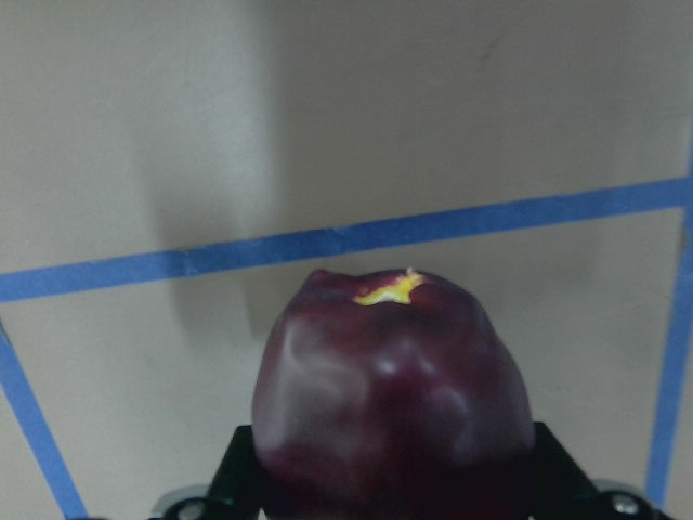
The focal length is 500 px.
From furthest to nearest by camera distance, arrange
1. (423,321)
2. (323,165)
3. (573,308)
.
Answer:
1. (573,308)
2. (323,165)
3. (423,321)

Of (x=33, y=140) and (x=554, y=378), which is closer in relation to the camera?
(x=33, y=140)

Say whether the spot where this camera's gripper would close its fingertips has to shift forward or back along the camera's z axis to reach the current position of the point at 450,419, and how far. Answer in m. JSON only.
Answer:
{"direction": "back", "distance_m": 0.023}

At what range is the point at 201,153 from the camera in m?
0.173

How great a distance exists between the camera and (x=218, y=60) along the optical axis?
0.162m

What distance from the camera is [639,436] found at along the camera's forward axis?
23.1 cm

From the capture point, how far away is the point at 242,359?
0.203 m

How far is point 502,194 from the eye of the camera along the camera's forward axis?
0.184 meters

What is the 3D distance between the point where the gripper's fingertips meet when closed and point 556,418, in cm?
10.3

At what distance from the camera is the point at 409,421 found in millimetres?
136

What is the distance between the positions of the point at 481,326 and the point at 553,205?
58mm

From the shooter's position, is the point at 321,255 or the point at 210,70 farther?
the point at 321,255

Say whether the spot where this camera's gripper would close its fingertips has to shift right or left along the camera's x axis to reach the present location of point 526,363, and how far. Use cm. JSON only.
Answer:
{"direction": "right", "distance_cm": 6.2}

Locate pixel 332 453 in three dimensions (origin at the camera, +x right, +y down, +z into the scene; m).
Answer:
(-0.005, 0.052, 0.138)

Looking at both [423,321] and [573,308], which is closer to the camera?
[423,321]

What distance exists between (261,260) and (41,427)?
119 millimetres

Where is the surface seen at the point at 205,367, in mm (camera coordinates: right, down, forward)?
(-58, 43, 203)

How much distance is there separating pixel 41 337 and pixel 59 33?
0.111m

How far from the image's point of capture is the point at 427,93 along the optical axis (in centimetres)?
17.0

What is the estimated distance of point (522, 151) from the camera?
179mm

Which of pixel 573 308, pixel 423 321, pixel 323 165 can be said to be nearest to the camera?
pixel 423 321

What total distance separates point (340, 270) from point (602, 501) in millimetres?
113

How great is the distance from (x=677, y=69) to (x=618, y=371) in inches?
4.79

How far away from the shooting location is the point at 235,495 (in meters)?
0.117

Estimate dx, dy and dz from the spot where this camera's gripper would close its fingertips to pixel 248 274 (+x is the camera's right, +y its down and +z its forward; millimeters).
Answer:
(-51, -53, 30)

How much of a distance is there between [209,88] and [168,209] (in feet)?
0.147

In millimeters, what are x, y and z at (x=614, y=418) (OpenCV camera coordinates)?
(120, 71, 226)
